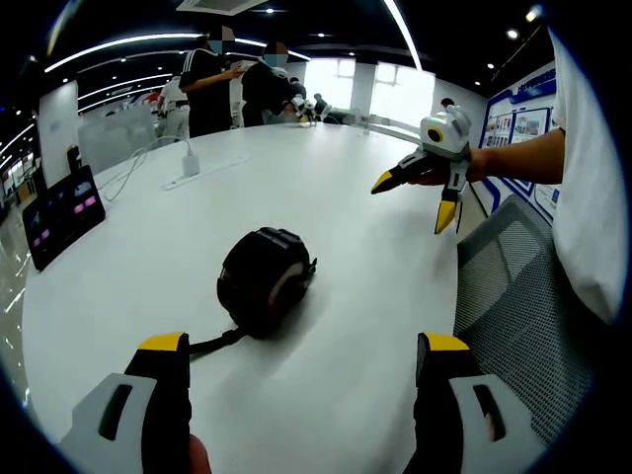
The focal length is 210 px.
In this picture, how far from the camera is pixel (230,334)? Tell me briefly. Answer: Maybe 16.5 centimeters.
pixel (377,272) or pixel (285,365) nearer to camera
Tell me briefly. Answer: Pixel (285,365), I think.
Can you tell me which is farther away, pixel (154,345) or pixel (477,209)? Tell me briefly. Answer: Pixel (477,209) is the more distant one.
Nearer to camera: pixel (351,258), or pixel (364,117)? Tell me briefly. Answer: Pixel (351,258) is closer to the camera.
